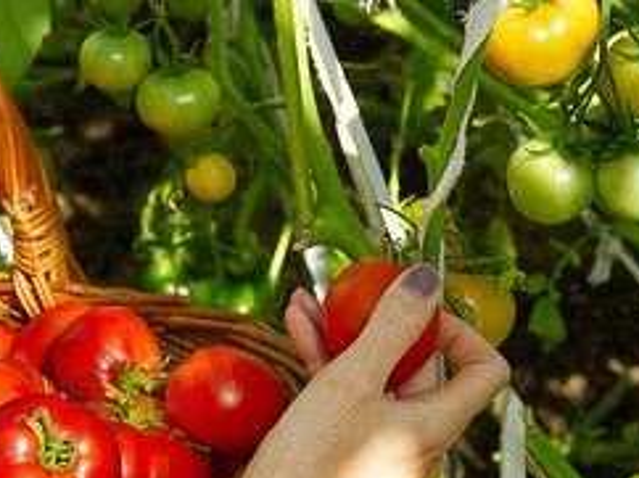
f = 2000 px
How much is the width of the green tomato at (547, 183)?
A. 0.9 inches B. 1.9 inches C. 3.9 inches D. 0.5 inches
B

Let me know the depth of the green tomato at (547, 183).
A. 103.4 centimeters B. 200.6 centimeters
A

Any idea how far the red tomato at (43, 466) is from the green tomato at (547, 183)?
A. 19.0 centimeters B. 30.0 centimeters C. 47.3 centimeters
B

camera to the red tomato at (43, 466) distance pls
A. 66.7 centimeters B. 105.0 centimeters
B

